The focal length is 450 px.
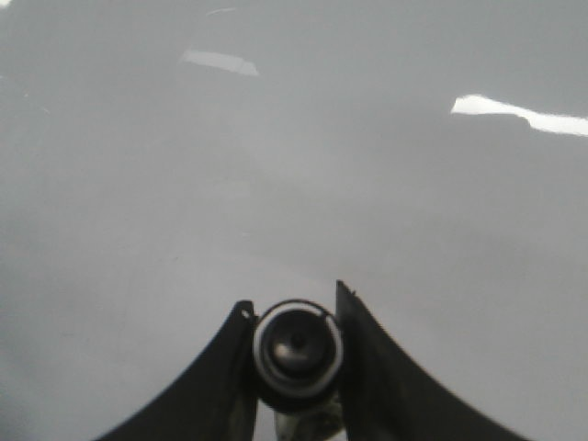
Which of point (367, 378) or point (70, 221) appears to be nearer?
point (367, 378)

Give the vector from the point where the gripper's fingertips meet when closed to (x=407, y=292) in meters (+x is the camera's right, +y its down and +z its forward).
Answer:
(0.069, 0.019, 0.163)

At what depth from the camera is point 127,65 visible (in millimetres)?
338

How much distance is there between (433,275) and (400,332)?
42mm

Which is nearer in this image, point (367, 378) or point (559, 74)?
point (367, 378)

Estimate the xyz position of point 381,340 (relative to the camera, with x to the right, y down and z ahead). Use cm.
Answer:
(1.7, 2.5, 8.7)

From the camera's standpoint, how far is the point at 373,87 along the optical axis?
0.279 metres

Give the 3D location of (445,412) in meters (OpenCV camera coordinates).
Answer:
(0.022, 0.030, 0.066)

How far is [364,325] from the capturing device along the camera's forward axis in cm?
9.4

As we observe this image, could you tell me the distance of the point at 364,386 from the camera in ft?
0.244

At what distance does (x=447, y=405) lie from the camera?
6.8cm

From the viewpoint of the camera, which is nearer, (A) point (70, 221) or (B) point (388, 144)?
(B) point (388, 144)

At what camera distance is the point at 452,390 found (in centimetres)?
27.7

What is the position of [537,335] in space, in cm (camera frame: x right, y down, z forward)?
(13.8, 7.1, 25.7)

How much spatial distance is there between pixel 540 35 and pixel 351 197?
0.449ft

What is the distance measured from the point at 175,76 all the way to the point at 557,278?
0.274m

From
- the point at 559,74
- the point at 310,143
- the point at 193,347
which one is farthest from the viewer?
the point at 193,347

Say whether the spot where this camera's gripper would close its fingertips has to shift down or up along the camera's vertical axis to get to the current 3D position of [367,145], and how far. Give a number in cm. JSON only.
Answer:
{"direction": "up", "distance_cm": 7.2}

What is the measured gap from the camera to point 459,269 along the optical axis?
0.268 metres

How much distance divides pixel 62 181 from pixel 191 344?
0.170 m

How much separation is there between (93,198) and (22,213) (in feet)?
0.267

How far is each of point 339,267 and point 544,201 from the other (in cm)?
12.3

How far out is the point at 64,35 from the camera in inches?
13.99

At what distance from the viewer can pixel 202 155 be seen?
32.2cm

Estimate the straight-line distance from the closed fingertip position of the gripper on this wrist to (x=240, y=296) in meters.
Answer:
0.212

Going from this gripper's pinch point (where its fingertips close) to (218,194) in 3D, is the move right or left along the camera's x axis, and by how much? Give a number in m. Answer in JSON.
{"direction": "left", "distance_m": 0.055}

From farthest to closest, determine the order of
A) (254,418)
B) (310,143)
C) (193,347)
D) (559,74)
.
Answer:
(193,347)
(310,143)
(559,74)
(254,418)
